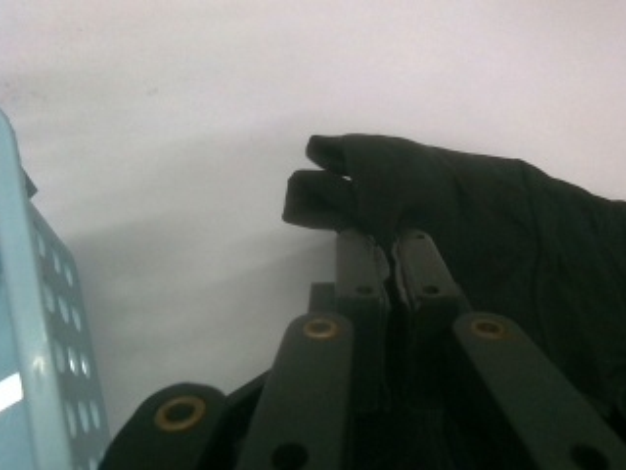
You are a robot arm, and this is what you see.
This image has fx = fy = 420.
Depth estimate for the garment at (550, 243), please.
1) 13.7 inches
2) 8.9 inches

2

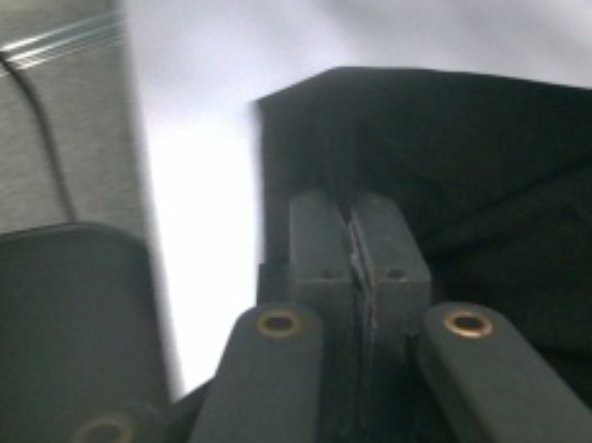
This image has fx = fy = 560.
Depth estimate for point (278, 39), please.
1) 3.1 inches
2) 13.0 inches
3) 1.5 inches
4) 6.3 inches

4

